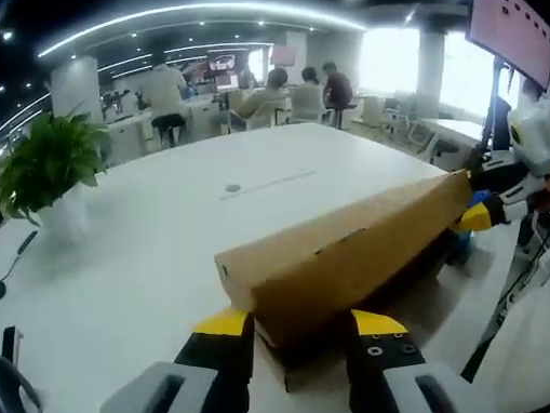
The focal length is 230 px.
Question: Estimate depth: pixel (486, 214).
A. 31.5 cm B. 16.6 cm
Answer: B.

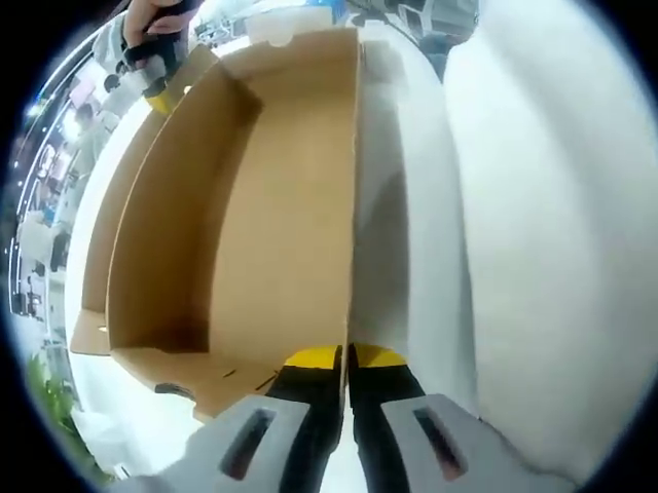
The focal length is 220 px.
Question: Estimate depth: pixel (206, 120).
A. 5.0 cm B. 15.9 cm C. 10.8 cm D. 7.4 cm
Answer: B.

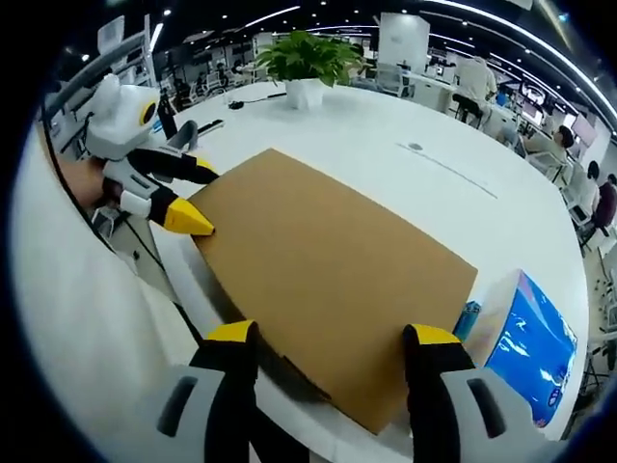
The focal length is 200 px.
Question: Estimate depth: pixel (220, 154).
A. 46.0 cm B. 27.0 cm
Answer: A.

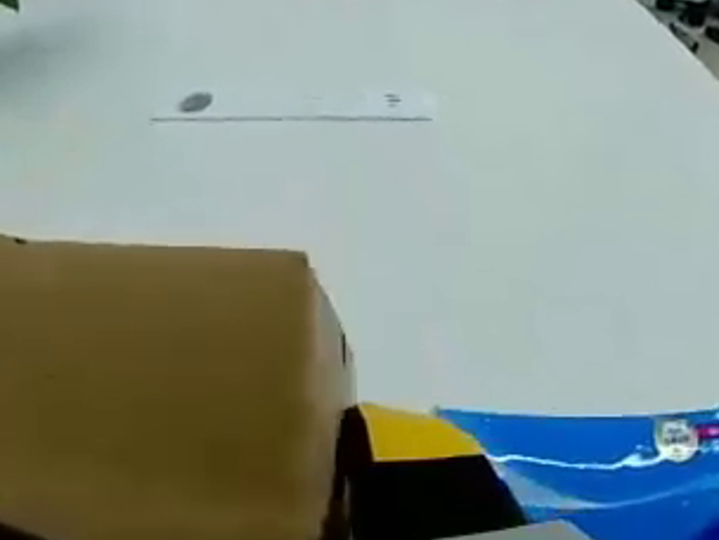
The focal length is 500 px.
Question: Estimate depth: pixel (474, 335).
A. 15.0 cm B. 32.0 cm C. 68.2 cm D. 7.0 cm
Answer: B.

